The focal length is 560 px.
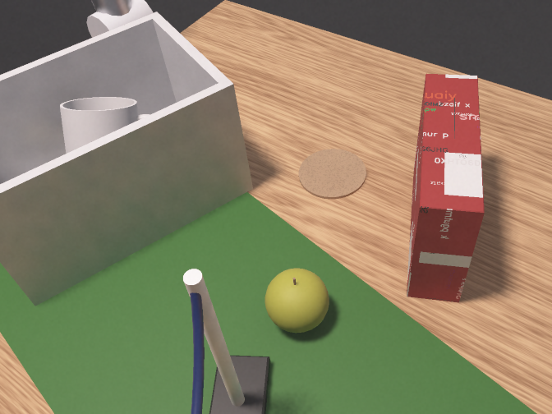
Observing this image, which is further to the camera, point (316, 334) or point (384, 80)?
point (384, 80)

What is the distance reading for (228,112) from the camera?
0.641m

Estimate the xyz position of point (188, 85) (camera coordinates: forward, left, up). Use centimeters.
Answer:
(72.9, 11.3, 15.7)

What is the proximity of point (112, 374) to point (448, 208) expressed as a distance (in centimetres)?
37.9

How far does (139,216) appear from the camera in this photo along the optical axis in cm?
66.2

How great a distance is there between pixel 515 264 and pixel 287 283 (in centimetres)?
26.6

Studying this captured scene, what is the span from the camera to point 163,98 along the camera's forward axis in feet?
2.663

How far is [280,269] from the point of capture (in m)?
0.658

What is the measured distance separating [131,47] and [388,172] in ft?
1.227

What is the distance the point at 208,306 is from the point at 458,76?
0.394 meters

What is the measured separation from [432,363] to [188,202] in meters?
0.336

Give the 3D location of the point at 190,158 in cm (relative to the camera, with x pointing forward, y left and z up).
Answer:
(65.2, 9.8, 5.5)

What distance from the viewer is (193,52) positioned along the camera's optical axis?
26.25 inches

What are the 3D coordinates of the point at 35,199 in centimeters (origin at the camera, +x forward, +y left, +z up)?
(56.8, 24.1, 0.8)

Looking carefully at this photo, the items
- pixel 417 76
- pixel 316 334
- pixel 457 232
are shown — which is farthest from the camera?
pixel 417 76

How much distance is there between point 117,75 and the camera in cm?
74.8

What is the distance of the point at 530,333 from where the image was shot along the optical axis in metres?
0.580

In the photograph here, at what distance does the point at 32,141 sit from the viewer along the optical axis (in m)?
0.737

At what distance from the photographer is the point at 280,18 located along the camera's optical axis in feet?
3.344

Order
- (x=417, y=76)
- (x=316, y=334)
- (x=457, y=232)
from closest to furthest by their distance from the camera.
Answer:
(x=457, y=232) < (x=316, y=334) < (x=417, y=76)

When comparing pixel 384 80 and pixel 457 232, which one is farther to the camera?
pixel 384 80

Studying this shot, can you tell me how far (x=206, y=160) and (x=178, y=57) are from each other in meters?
0.144

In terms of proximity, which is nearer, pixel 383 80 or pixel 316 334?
pixel 316 334
